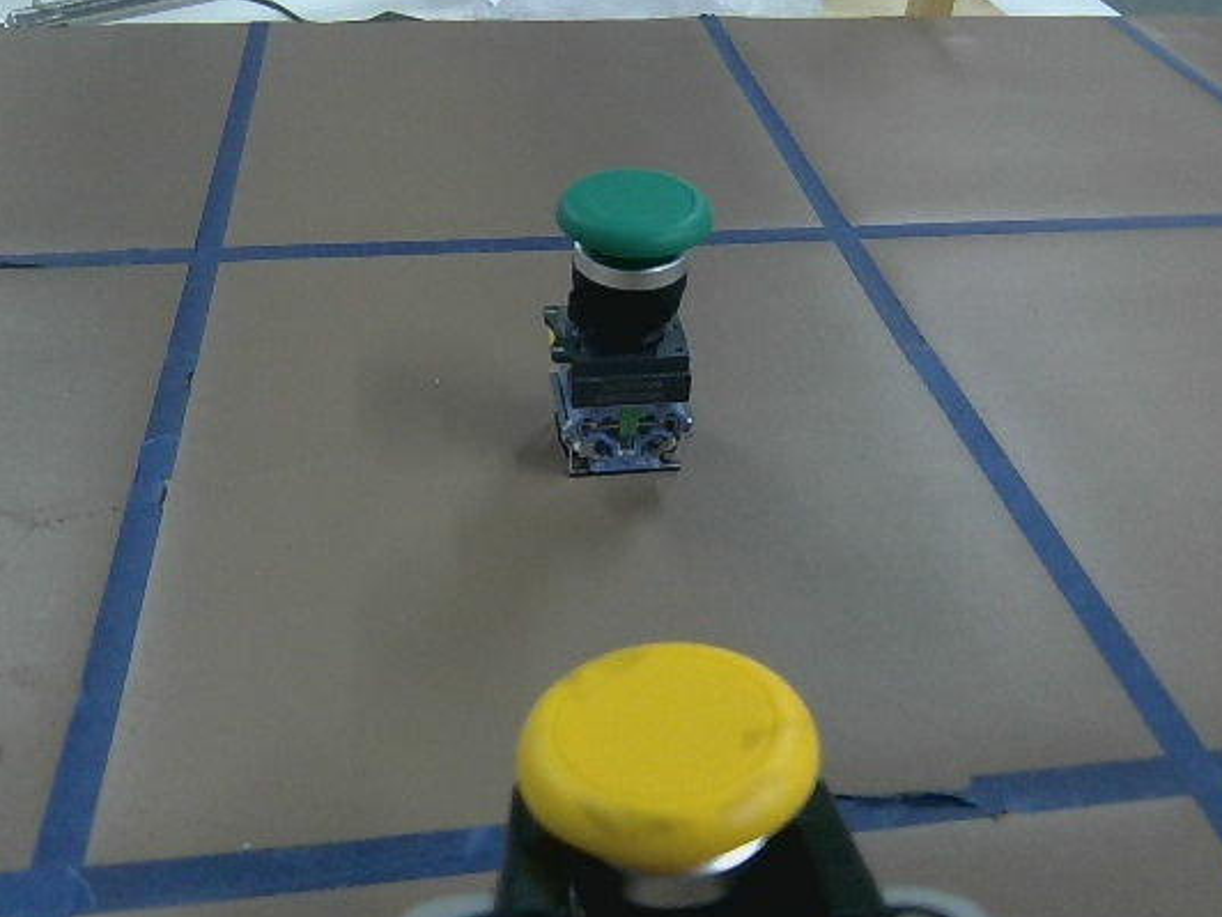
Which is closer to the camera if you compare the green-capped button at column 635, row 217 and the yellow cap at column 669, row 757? The yellow cap
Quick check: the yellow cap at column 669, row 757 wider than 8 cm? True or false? False
